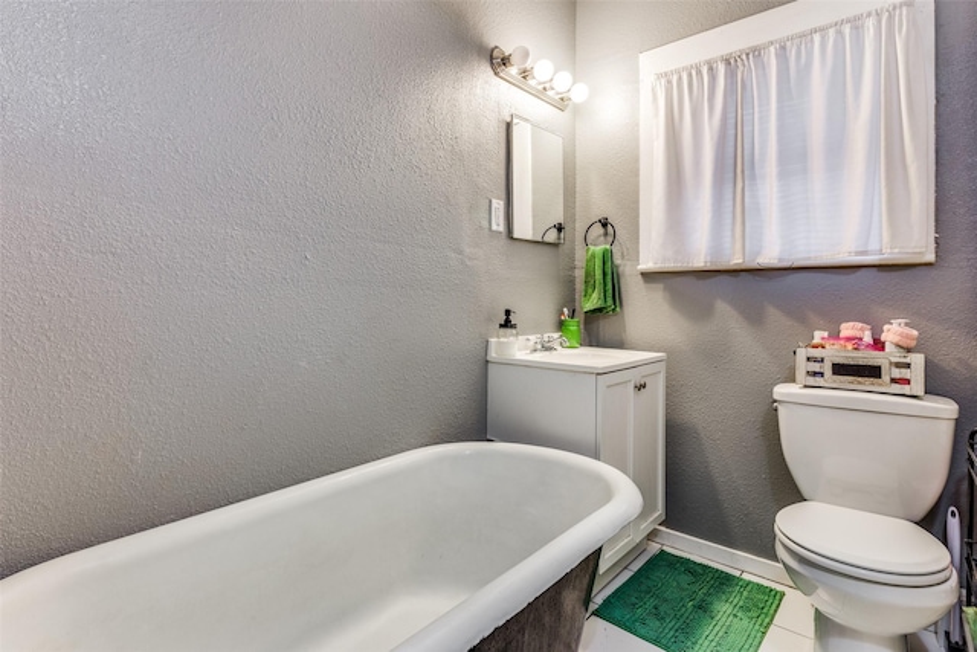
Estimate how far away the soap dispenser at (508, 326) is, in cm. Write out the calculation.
Edges: (507, 308), (507, 340)
Actual size ≈ 14.0 cm
Size in pixels = 340 − 308 = 32 px
Focal length ≈ 460 px
Distance = focal length × actual size ÷ size in pixels = 460 × 14.0 ÷ 32 = 201.2 cm
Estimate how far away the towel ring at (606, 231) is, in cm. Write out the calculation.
Edges: (584, 232), (616, 232)
Actual size ≈ 16.2 cm
Size in pixels = 616 − 584 = 32 px
Distance = focal length × actual size ÷ size in pixels = 460 × 16.2 ÷ 32 = 232.9 cm
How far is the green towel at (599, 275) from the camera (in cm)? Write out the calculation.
Edges: (601, 245), (601, 313)
Actual size ≈ 32.9 cm
Size in pixels = 313 − 245 = 68 px
Distance = focal length × actual size ÷ size in pixels = 460 × 32.9 ÷ 68 = 222.6 cm
